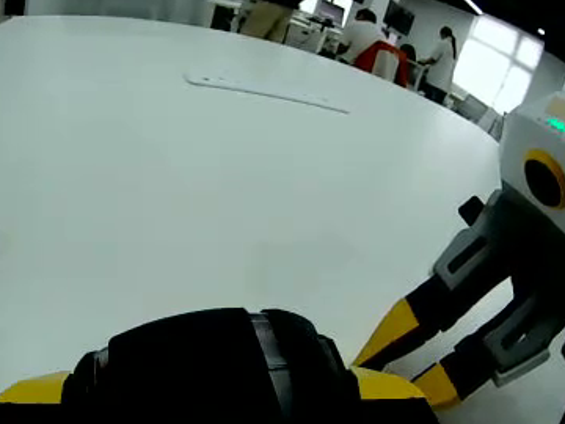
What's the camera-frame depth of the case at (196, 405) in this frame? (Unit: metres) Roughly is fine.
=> 0.06 m
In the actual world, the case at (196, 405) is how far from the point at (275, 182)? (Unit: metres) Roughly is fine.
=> 0.25 m
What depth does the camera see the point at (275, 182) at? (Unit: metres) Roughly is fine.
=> 0.30 m
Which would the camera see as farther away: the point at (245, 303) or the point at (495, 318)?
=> the point at (245, 303)
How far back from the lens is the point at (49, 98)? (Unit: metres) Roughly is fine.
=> 0.29 m
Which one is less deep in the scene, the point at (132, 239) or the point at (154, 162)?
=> the point at (132, 239)
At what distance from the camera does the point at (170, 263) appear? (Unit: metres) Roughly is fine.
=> 0.19 m
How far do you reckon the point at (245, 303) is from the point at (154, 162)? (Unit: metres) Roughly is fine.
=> 0.15 m
